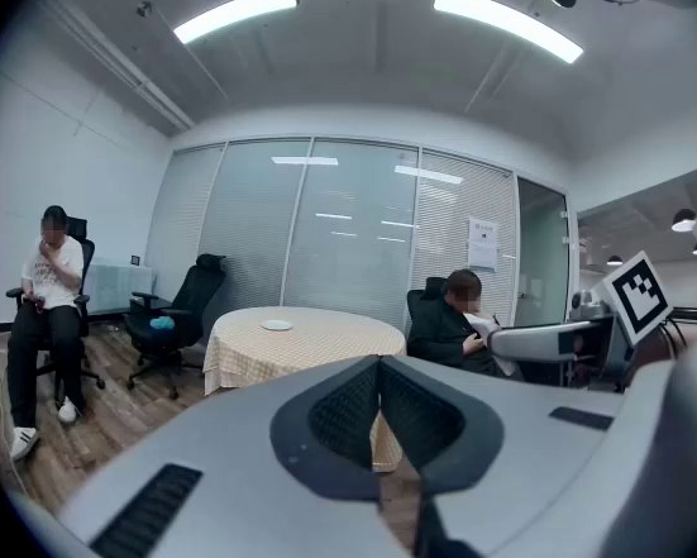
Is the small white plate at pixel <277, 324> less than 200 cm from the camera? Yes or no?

Yes

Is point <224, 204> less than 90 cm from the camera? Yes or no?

No

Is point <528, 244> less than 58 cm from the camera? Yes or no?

No

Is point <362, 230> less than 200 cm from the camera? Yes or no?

Yes

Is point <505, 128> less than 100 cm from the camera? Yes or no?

No

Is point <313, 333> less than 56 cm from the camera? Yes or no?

No

